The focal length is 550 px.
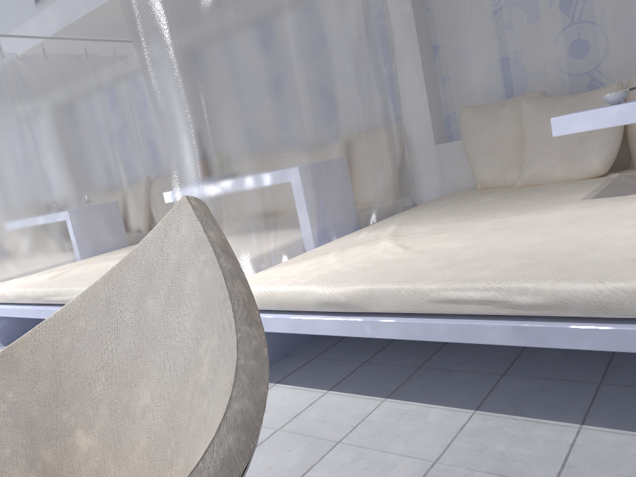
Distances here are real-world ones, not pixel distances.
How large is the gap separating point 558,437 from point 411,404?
0.44m

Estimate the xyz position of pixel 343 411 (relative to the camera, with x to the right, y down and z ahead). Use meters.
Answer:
(0.08, 0.53, 1.70)

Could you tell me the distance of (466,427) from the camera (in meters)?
1.47

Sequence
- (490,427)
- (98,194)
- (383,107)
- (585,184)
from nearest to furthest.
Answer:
(490,427) → (585,184) → (383,107) → (98,194)

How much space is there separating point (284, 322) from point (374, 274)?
1.12 ft

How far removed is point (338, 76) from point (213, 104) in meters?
0.86

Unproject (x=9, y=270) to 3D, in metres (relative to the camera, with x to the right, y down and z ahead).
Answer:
(-2.02, 0.21, 3.61)

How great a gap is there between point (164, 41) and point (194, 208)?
3.91ft

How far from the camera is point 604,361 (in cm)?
168

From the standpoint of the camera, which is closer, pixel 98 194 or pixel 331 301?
pixel 331 301

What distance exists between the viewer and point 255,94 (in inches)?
92.3

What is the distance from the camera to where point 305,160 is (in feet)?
8.26

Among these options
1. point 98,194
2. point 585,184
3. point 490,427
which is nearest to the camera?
point 490,427

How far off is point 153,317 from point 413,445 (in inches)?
31.7

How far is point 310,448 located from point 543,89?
2.60 metres

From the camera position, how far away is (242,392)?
0.66 m

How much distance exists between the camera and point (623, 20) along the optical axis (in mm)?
2909

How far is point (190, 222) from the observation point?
39.3 inches

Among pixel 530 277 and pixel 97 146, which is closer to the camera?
pixel 530 277

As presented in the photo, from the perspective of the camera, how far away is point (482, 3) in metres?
3.31

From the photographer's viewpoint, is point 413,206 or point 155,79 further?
point 413,206

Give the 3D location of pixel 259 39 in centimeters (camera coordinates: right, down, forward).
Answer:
(-25, -86, 239)

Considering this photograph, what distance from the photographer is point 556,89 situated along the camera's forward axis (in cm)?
318
